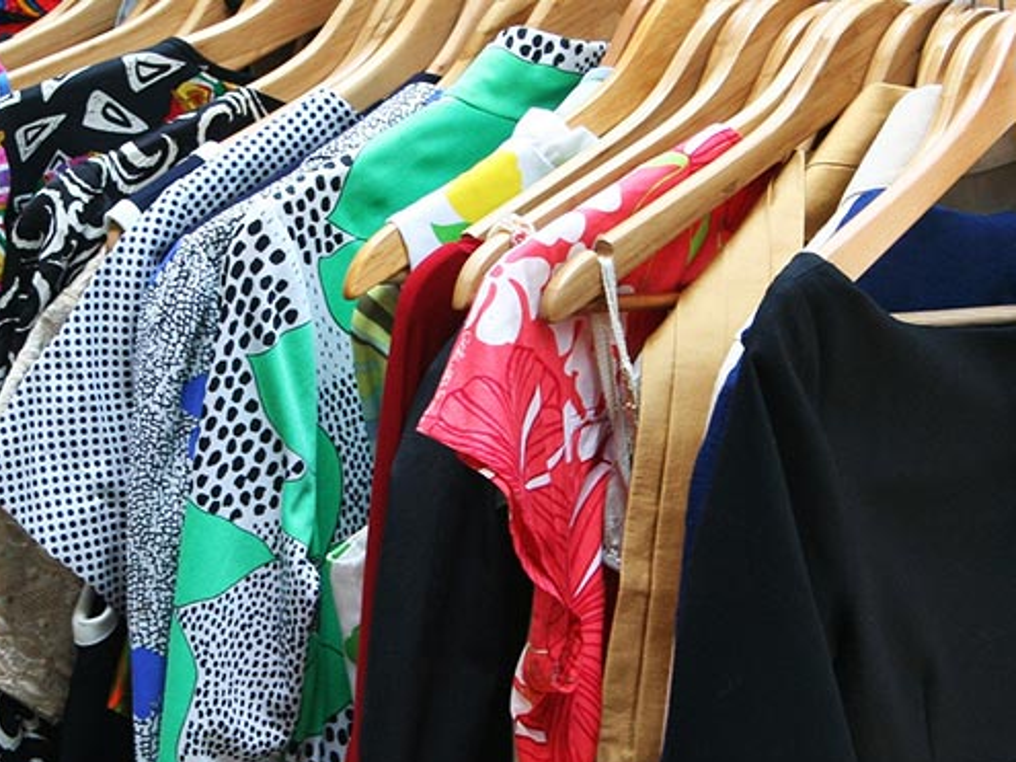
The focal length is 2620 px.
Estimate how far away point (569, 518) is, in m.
1.279
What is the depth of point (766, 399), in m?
1.183
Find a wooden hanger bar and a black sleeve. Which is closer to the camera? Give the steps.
Wooden hanger bar: at (941, 148), depth ≈ 132.5 cm
Black sleeve: at (766, 684), depth ≈ 117.3 cm
Depths: 117.3 < 132.5
Answer: black sleeve
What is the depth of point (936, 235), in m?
1.417
